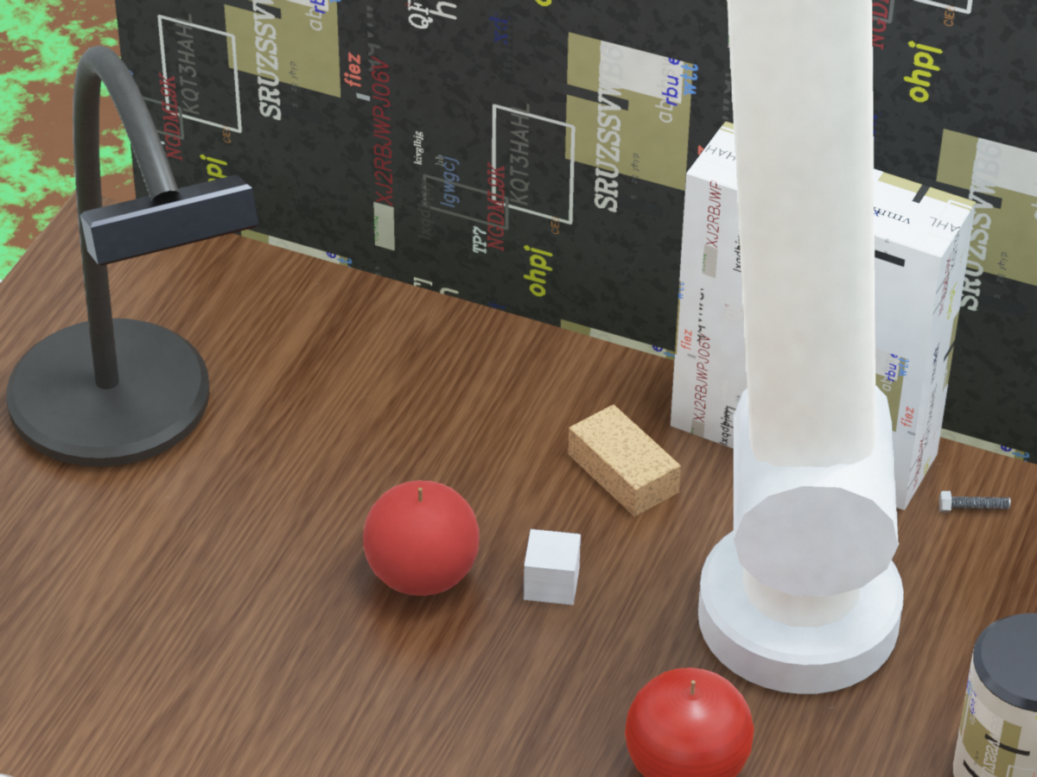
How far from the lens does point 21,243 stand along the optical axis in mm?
3265

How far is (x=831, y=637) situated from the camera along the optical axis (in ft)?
5.78

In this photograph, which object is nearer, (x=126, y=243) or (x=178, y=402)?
(x=126, y=243)

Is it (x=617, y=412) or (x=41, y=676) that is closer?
(x=41, y=676)

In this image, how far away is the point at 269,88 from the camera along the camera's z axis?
6.920ft

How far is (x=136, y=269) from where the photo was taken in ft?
6.73

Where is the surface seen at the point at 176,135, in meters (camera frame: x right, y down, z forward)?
(-0.255, -0.188, 2.179)

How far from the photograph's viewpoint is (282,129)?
2.13 meters

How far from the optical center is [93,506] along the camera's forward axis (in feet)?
6.18

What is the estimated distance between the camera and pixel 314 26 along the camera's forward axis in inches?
80.79

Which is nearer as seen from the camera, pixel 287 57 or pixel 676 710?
pixel 676 710

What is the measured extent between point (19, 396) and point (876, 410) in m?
0.58

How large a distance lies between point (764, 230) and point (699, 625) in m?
0.34

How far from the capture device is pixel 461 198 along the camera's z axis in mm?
2105

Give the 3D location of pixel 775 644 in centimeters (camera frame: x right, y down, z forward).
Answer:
(15.5, 15.4, 175.9)

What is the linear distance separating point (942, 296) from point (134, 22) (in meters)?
0.67

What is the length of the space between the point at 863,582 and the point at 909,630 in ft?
0.37

